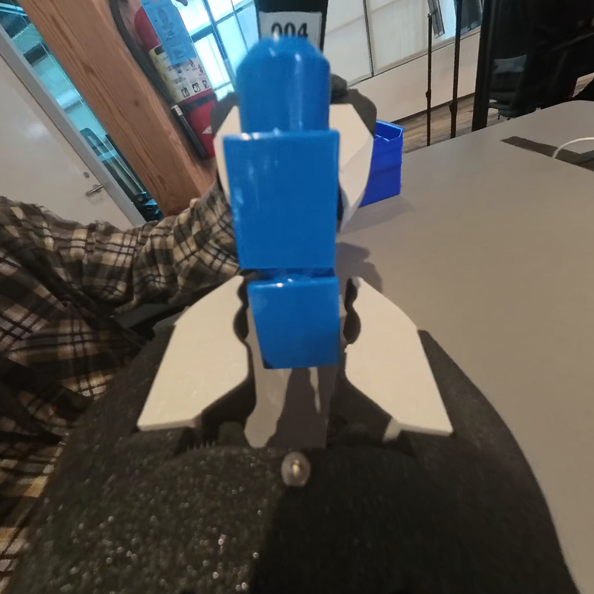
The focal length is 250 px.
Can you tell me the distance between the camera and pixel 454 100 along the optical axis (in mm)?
1541

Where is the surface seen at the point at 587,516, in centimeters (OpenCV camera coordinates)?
(14.0, 10.6, 12.0)

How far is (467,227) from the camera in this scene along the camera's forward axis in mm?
316

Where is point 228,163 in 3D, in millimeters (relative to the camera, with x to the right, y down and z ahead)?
(-19, -38, 71)

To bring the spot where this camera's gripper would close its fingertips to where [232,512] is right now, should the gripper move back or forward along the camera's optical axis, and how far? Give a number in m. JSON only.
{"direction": "back", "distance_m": 0.100}

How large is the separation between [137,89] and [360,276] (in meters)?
0.694

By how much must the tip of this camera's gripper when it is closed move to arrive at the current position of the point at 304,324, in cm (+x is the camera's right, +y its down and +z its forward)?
(0.3, 1.9, -5.3)

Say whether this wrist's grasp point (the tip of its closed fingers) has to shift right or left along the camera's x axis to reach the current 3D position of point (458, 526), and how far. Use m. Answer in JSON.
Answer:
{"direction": "right", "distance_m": 0.027}

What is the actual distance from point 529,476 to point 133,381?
3.83 inches

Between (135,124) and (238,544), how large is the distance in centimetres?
85.5

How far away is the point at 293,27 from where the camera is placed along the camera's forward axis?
15.9 cm

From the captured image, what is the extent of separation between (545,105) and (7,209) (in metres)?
2.701

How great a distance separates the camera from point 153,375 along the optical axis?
7.2 centimetres

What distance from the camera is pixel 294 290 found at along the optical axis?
8.4 centimetres

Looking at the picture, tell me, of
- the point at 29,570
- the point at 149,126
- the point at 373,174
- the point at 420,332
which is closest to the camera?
the point at 29,570

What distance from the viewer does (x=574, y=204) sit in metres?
0.285

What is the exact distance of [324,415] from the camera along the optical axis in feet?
0.650

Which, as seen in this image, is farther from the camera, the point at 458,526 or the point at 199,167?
the point at 199,167

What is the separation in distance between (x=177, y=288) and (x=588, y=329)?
44.1 centimetres

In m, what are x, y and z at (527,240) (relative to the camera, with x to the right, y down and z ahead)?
(0.247, -0.061, 0.267)

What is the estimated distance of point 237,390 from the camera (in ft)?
0.226

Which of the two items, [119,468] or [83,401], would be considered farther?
[83,401]

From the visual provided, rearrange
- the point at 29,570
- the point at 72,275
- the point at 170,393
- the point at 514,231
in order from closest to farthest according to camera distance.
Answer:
1. the point at 29,570
2. the point at 170,393
3. the point at 514,231
4. the point at 72,275

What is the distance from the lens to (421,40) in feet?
11.972

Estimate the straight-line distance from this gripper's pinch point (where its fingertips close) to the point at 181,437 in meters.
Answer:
0.099

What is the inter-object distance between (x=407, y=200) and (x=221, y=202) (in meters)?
0.319
